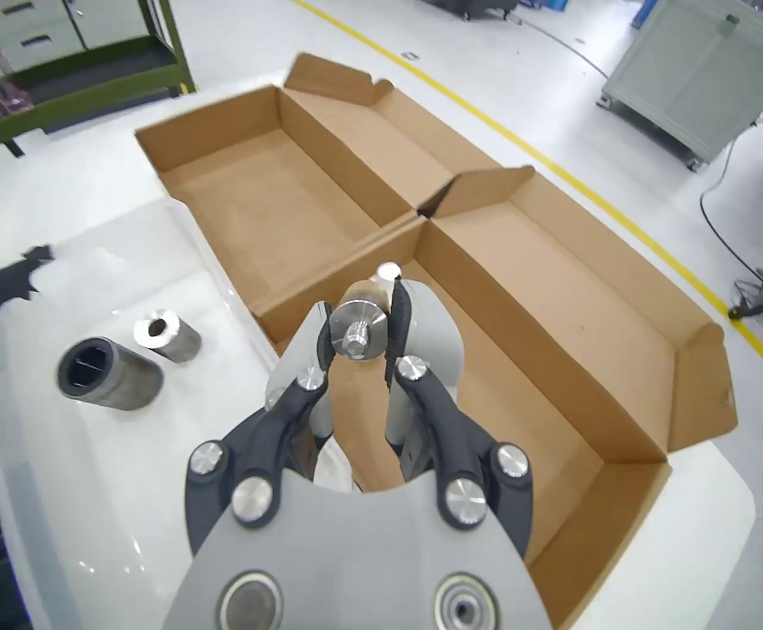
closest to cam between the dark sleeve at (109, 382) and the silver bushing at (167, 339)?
The dark sleeve.

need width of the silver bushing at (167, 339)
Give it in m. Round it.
Approx. 0.04m.

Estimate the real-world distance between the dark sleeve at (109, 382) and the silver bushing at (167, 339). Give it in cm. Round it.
Approx. 5cm.

